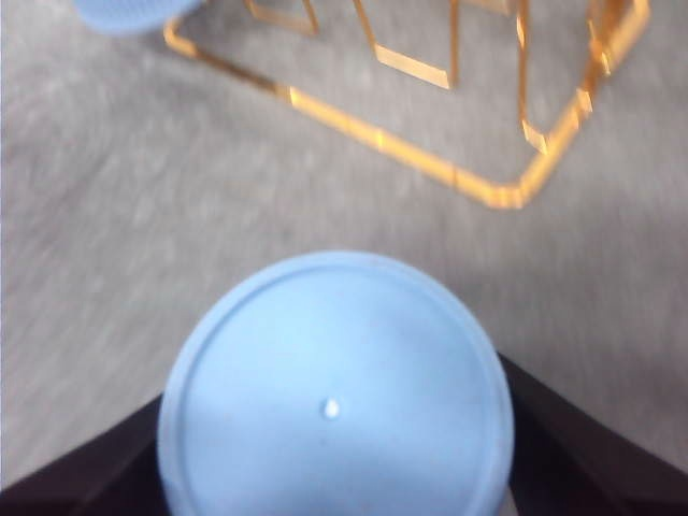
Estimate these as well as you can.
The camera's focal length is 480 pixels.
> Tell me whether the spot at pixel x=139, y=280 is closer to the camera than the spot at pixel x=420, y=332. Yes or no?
No
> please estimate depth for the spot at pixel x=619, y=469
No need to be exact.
The camera is 7 cm from the spot at pixel x=619, y=469.
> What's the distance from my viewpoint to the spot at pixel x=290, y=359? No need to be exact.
Roughly 8 cm from the viewpoint.
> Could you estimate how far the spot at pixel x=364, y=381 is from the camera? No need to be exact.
Estimated at 8 cm.
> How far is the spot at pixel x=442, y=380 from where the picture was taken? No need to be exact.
I'd say 8 cm.
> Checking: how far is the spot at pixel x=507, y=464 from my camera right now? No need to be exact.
Depth: 8 cm.
